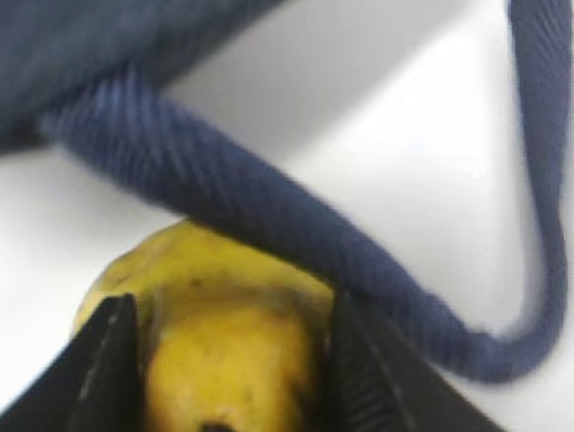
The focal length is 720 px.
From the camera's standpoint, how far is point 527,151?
24.6 cm

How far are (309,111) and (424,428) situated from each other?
0.595ft

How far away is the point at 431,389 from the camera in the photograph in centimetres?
8.9

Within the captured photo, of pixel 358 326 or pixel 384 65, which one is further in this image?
pixel 384 65

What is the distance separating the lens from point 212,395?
97 millimetres

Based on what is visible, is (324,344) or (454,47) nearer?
(324,344)

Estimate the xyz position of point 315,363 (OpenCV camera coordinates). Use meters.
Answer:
(0.004, 0.022, 0.111)

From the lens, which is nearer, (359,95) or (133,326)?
(133,326)

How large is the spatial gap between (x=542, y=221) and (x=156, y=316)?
0.16 meters

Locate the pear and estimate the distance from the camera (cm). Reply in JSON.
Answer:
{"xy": [215, 412], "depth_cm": 9.6}

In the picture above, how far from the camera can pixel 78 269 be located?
0.23 metres

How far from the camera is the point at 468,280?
23.3 cm

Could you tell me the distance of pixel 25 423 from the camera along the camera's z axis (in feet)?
0.26

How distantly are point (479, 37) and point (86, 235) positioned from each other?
157 millimetres

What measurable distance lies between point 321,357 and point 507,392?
0.13 metres

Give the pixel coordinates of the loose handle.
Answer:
[355, 248]

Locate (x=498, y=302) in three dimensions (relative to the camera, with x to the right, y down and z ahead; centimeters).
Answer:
(6.5, 2.7, 23.1)

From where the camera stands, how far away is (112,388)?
0.09 m

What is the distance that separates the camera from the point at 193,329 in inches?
4.10
